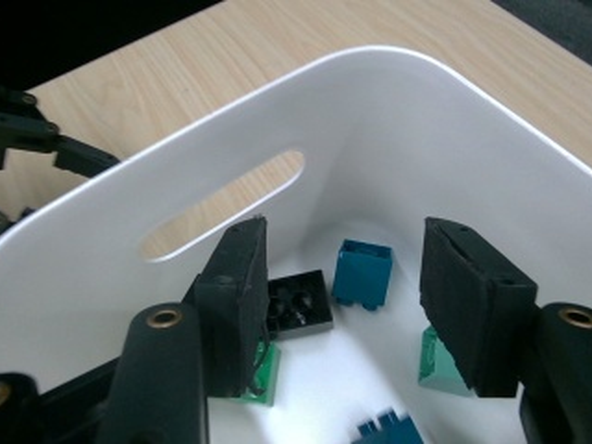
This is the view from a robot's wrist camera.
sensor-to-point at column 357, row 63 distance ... 15.5 centimeters
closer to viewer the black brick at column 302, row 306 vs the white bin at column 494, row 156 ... The white bin
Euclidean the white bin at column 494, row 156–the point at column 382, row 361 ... 13.9 centimeters
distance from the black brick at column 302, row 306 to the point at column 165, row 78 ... 25.7 centimeters
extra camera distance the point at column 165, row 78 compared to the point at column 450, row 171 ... 19.8 centimeters
